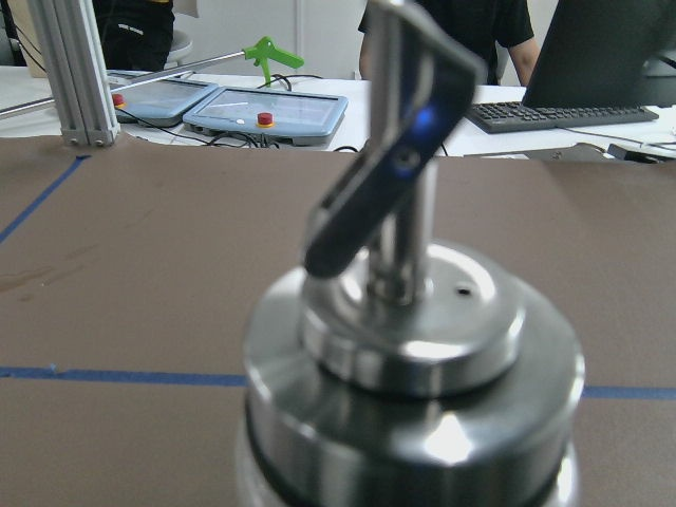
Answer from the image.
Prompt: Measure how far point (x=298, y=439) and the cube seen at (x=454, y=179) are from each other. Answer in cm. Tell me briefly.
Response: I don't see any cube in this image.

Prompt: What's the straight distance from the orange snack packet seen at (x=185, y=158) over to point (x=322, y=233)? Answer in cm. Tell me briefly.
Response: I can't find the orange snack packet in this picture.

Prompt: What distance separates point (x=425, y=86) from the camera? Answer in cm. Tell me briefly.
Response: Somewhere near 10.3 centimetres.

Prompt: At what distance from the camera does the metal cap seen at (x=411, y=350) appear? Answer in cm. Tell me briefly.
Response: Around 11.4 centimetres.

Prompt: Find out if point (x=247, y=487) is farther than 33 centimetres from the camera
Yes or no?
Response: No.

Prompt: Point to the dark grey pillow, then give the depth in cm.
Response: I can't tell, because I don't see any dark grey pillow.

